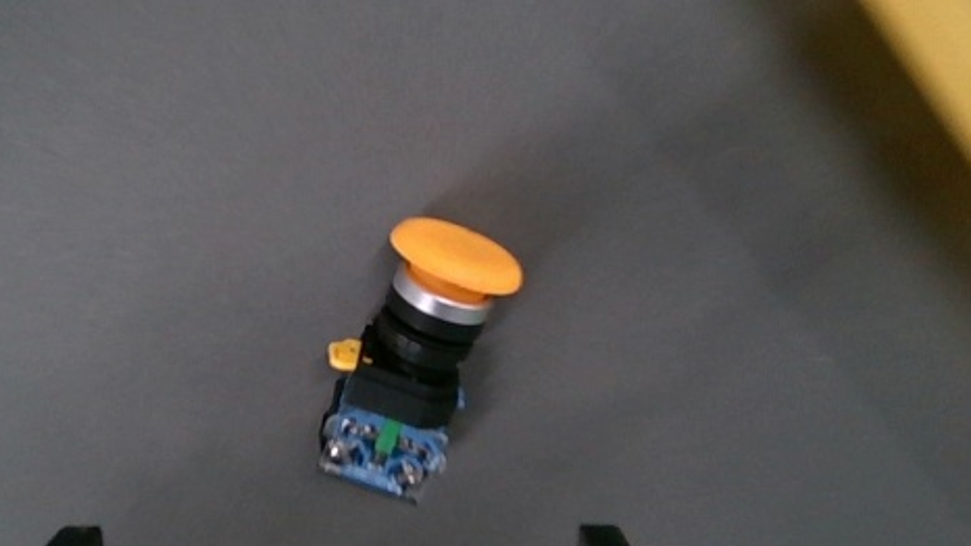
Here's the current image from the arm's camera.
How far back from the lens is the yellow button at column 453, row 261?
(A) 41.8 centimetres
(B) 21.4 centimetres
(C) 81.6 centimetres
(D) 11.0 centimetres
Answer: B
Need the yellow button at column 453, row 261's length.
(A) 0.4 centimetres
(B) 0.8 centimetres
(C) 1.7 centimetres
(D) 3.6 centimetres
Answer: D
